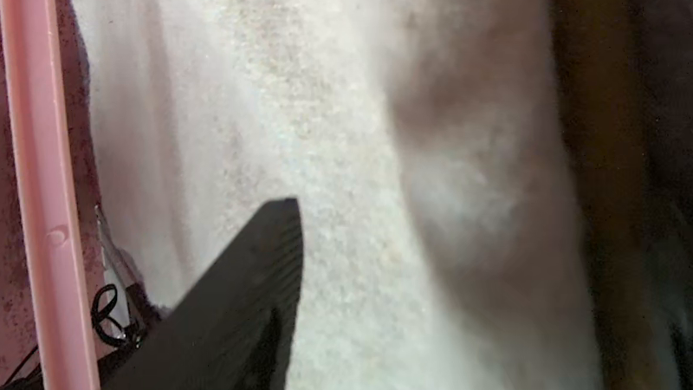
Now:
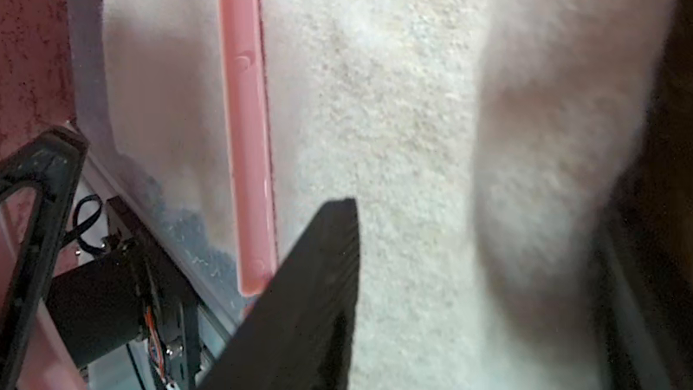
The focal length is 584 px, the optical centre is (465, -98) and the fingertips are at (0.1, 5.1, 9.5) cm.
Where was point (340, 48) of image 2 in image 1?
[238, 152]
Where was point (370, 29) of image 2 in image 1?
[252, 135]
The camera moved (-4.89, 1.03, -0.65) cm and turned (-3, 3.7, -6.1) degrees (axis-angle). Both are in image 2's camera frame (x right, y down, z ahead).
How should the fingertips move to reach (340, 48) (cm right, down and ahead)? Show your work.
Match in image 1: (238, 152)
Lens distortion: small
Without the rotation = (238, 152) rotated by (3, -3.7, 6.1) degrees = (174, 96)
Shift in x = 174 - 340 = -166 px
Pixels from centre = 174 - 465 = -291 px
Depth = (focal length · move right - pixels from centre · move ahead) / shift = (584 · (-4.89) - (-291) · (-0.65)) / (-166) = (-2855.76 - 189.15) / (-166) = -3044.91 / (-166) = 18.3 cm
Right of the camera ≈ -3.9 cm
Down from the camera ≈ 4.3 cm
Offset = (right, down, depth) - fingertips = (-3.9, 4.3, 18.3) - (0.1, 5.1, 9.5) = (-4.0, -0.8, 8.8) cm
Is that point where the fingertips would close? no
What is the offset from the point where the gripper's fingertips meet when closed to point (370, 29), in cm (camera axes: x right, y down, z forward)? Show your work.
Match in image 1: (252, 135)
Lens distortion: small
Without the rotation = (252, 135) rotated by (3, -3.7, 6.1) degrees = (190, 80)
Shift in x = 190 - 370 = -180 px
Pixels from centre = 190 - 465 = -275 px
Depth = (focal length · move right - pixels from centre · move ahead) / shift = (584 · (-4.89) - (-275) · (-0.65)) / (-180) = (-2855.76 - 178.75) / (-180) = -3034.51 / (-180) = 16.9 cm
Right of the camera ≈ -2.7 cm
Down from the camera ≈ 3.4 cm
Offset = (right, down, depth) - fingertips = (-2.7, 3.4, 16.9) - (0.1, 5.1, 9.5) = (-2.8, -1.7, 7.4) cm
Is that point where the fingertips would close? no
